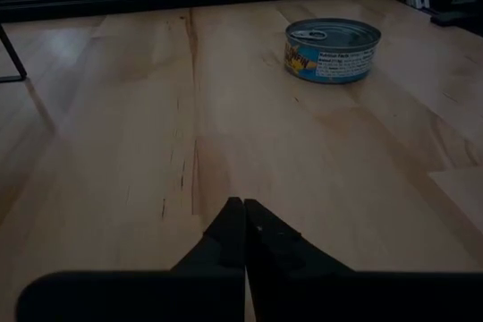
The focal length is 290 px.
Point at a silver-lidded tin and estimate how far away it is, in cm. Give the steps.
Pixel: (330, 45)
Endpoints: (285, 48), (373, 52)
Span in pixels = √((373 − 285)² + (52 − 48)²) = 88 px
True span ≈ 7.6 cm
Distance from the camera = focal length × true span ÷ span in pixels = 290 × 7.6 ÷ 88 = 25.0 cm
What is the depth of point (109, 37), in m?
0.393
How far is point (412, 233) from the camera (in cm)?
14.4
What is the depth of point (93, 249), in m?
0.147
